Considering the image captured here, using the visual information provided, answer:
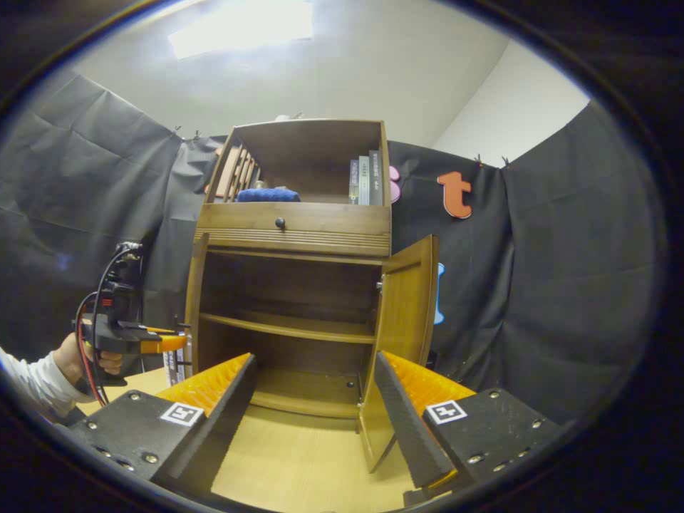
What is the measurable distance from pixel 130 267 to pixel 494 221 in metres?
1.733

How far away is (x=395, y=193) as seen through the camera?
104.4 centimetres

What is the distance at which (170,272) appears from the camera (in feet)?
2.738

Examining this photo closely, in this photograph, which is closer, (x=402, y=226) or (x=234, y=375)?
(x=234, y=375)

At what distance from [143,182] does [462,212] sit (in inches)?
63.41

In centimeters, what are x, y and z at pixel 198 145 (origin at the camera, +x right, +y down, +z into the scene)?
(-81.6, -75.7, 99.8)

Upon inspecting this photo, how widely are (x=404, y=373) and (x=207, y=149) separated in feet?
4.736

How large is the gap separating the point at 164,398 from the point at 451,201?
1.191m

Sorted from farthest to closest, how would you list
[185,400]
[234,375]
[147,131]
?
[147,131], [234,375], [185,400]

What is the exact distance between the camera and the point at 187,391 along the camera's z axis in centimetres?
7.8

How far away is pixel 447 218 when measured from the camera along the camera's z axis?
98.7 cm

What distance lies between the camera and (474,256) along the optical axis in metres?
0.926

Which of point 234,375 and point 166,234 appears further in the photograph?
point 166,234

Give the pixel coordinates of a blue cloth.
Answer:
(268, 194)

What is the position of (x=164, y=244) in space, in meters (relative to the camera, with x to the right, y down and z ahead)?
(-0.824, -0.070, 0.832)

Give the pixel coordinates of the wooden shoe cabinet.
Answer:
[301, 234]

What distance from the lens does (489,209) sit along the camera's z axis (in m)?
0.953

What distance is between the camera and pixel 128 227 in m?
0.708

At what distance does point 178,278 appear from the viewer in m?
0.854
